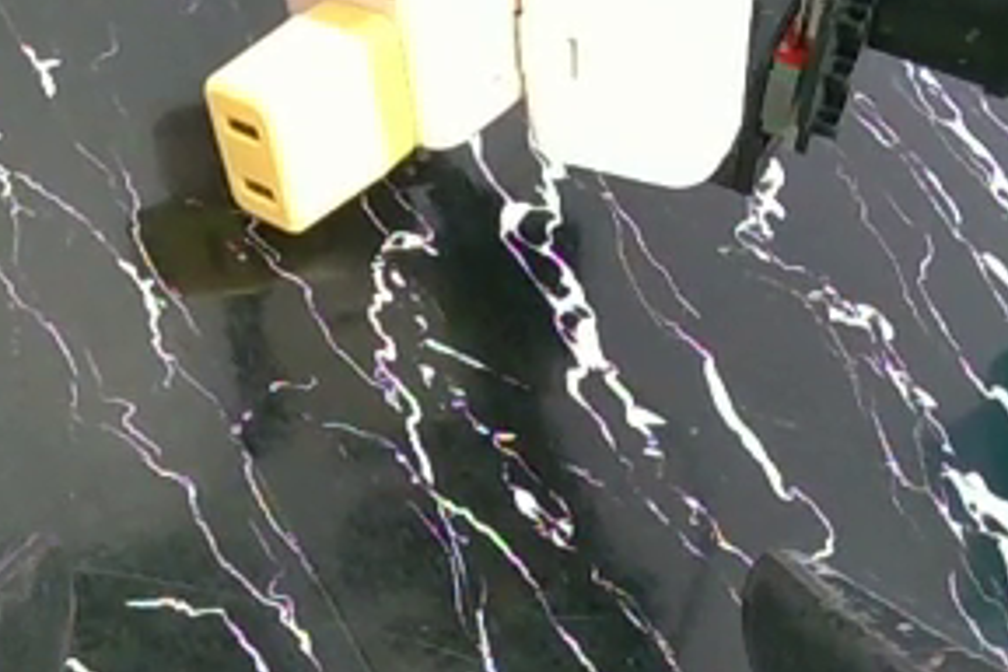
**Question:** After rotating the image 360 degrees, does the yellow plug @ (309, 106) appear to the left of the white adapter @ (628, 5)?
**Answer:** yes

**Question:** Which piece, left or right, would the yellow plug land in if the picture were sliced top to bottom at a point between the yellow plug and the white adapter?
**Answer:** left

